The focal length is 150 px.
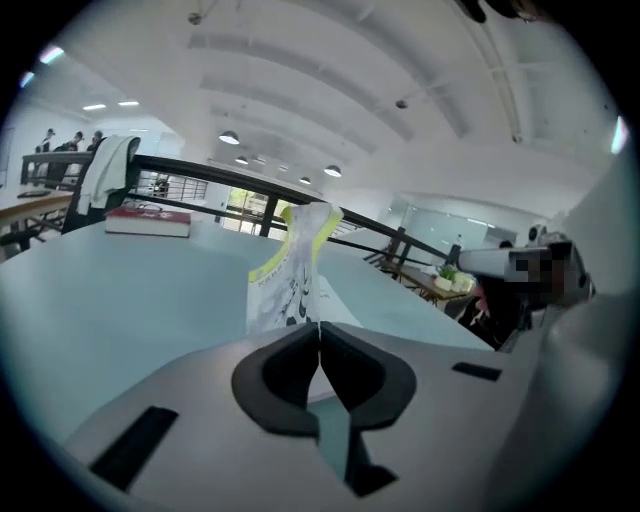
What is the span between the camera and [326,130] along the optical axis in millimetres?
4196

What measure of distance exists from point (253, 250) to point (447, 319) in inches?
28.49

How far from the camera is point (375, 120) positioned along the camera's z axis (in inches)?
121.96

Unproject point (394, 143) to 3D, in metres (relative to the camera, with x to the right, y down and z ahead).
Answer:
(2.313, -3.352, 3.748)

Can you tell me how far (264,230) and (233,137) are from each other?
3.929 m

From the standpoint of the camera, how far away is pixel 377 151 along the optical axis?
452.1 cm

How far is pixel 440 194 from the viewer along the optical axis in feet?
9.096

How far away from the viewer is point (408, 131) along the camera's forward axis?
9.896 ft

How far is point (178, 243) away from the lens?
33.9 cm

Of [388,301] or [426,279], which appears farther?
[426,279]

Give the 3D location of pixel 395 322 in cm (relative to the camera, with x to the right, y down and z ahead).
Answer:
(18.7, 17.2, 32.7)

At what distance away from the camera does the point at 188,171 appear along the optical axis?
60.2cm

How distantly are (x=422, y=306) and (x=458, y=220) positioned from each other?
5.244 m

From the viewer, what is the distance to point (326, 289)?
354 mm

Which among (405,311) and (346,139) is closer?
(405,311)

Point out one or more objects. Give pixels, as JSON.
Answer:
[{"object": "cover", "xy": [291, 267]}]

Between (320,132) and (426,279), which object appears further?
(320,132)

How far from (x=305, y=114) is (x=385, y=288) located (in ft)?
17.366
